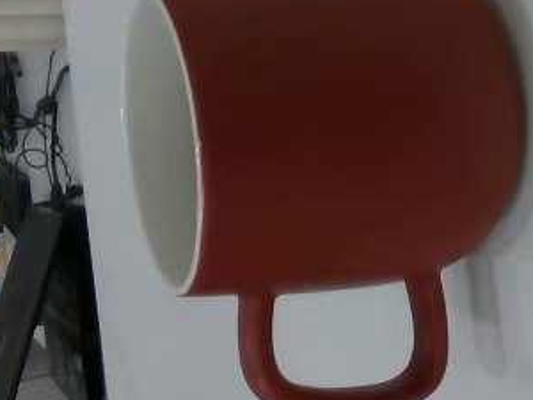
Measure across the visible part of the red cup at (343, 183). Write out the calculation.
Real size ≈ 10.8 cm
Endpoints: (141, 216), (523, 154)
Apparent size = √((523 − 141)² + (216 − 154)²) = 387 px
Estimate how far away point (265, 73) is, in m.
0.25
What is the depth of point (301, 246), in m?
0.26
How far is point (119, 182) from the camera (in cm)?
75.2
